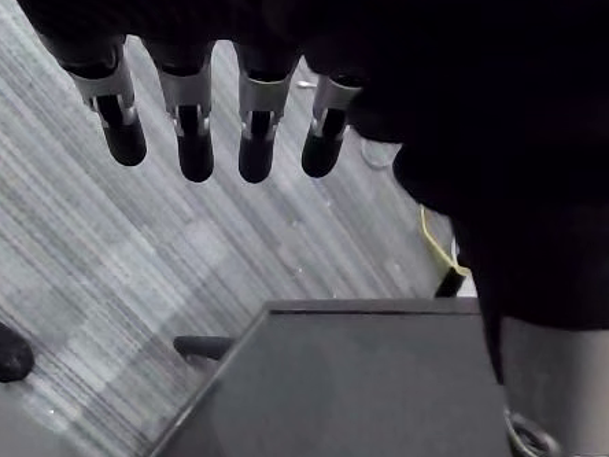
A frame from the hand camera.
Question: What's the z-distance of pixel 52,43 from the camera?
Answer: 8.7 centimeters

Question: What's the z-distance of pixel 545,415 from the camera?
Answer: 7.4 centimeters

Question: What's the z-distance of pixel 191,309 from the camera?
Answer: 68.7 centimeters

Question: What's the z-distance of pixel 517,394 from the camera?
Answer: 7.7 centimeters

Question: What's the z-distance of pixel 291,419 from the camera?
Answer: 31.0 centimeters

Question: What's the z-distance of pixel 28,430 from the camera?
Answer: 15.8 centimeters

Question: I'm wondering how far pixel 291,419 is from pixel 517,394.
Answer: 26.3 centimeters

